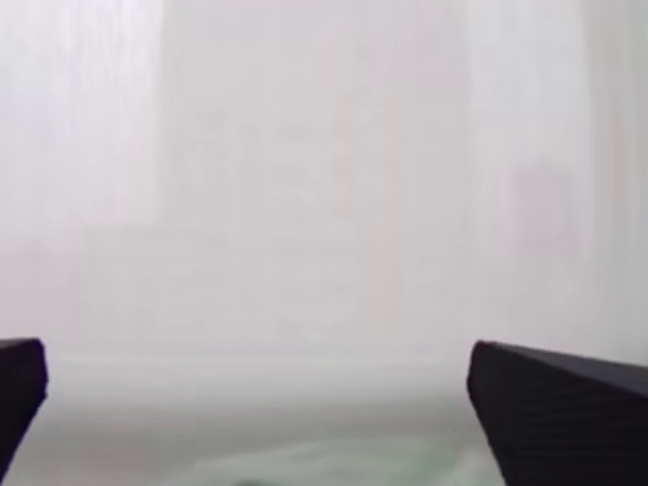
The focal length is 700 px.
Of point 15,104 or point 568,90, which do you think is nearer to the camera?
point 15,104

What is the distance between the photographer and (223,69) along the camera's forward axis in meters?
0.648

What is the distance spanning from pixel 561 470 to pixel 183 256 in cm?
58.2

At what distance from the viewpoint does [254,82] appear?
653 millimetres

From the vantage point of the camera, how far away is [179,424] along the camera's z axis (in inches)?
25.10

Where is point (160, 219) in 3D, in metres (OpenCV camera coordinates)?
(-0.152, -0.021, 0.638)

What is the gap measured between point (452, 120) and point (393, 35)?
10.4cm

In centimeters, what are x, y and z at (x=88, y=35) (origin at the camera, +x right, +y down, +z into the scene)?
(-22.7, -20.0, 62.5)

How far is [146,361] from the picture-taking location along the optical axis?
63.4 centimetres

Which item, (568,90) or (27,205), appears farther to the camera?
(568,90)

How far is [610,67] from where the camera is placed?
0.722m

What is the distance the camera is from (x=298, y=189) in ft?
2.165

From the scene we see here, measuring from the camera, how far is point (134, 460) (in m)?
0.628

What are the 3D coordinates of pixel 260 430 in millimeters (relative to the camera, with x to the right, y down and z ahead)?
(-59, 181, 651)

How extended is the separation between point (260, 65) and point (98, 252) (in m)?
0.236

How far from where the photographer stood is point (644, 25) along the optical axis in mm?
732

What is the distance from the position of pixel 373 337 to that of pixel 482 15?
351 millimetres

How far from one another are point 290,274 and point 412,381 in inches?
6.38

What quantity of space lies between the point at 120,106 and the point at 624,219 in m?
0.546

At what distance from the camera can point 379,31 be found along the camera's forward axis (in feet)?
2.212
